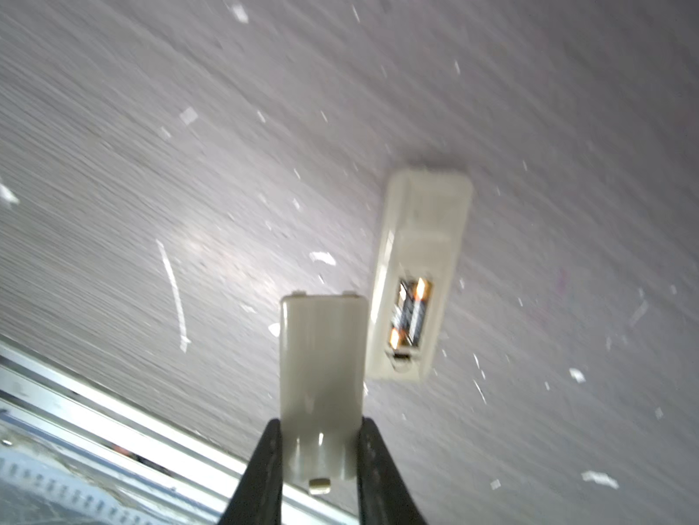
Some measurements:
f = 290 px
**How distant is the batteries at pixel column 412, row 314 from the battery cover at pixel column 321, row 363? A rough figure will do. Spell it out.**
Twelve centimetres.

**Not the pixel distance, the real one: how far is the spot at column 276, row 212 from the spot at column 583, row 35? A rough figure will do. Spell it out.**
Nineteen centimetres.

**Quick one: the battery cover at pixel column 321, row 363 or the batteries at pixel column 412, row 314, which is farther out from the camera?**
The batteries.

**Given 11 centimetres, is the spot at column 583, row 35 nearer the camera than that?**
No.

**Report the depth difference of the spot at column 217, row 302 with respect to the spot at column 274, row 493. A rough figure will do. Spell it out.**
Thirteen centimetres.

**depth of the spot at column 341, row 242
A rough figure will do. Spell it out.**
Nineteen centimetres.

